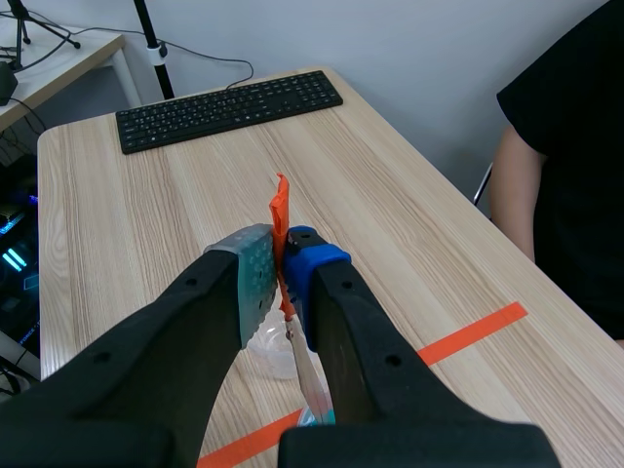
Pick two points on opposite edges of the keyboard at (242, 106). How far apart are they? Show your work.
True span ≈ 42.4 cm
Endpoints: (118, 134), (332, 86)
Apparent span = √((332 − 118)² + (134 − 86)²) = 219 px
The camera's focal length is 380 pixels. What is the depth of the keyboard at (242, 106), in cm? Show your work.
Distance from the camera = focal length × true span ÷ apparent span = 380 × 42.4 ÷ 219 = 73.6 cm
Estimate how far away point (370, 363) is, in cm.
6.5
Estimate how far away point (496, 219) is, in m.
0.68
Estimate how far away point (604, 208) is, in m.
0.55
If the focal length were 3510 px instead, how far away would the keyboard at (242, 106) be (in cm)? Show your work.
Distance from the camera = focal length × true span ÷ apparent span = 3510 × 42.4 ÷ 219 = 679.6 cm
